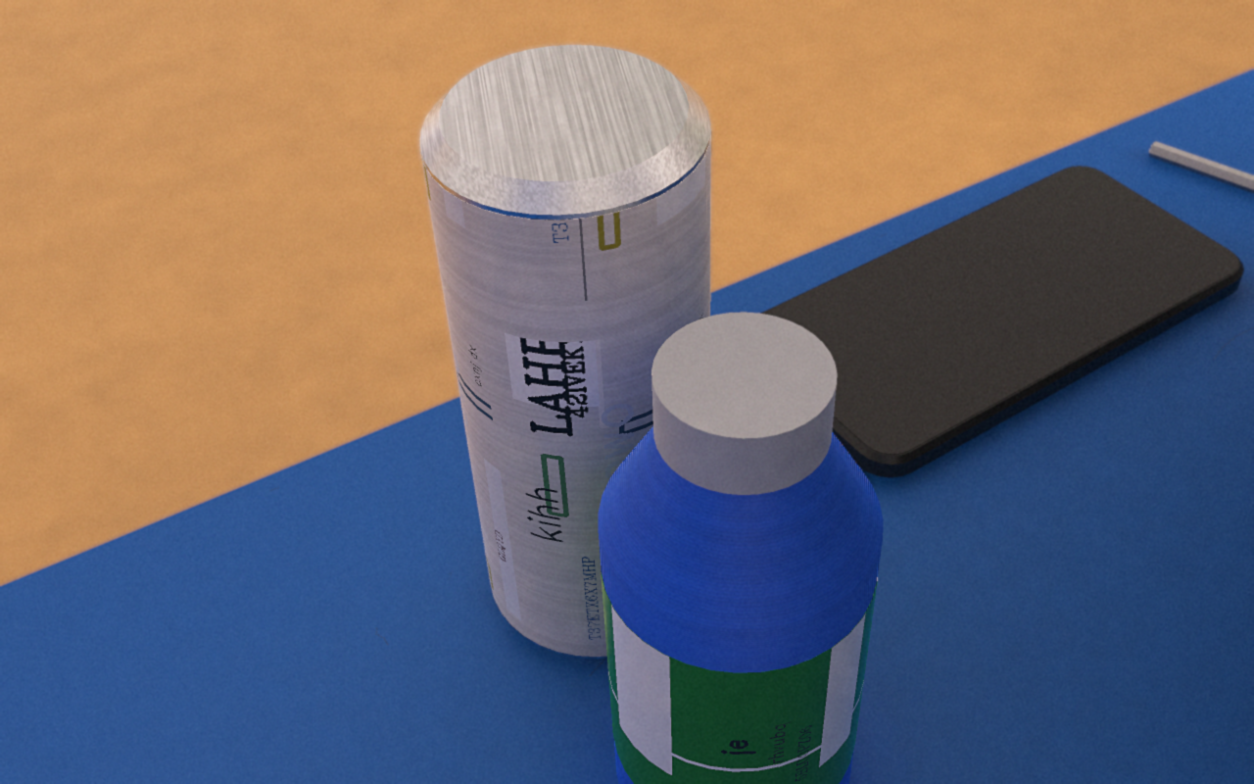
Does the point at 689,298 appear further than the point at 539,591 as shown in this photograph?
No

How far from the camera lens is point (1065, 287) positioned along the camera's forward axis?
40.7 cm

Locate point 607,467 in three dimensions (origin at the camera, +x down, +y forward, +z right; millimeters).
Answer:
(15, 281, -4)

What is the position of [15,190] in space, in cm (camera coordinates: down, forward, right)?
(-22.4, 157.2, -68.1)

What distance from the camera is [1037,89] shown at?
1646 mm

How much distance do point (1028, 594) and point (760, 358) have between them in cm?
14.1

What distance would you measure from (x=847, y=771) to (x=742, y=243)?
1189 mm

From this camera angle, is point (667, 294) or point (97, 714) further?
point (97, 714)

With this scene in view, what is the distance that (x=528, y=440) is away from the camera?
0.28 metres

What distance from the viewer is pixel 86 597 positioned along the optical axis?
0.35 metres

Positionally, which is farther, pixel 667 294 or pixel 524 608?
pixel 524 608

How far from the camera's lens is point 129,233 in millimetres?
1506

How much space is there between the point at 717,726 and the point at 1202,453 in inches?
7.17

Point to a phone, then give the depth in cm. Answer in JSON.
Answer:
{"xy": [1002, 313], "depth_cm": 40.0}

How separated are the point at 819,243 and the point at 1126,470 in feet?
3.61

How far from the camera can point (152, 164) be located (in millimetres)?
1600

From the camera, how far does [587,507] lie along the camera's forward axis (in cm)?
28.8

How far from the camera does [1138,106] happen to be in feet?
5.29
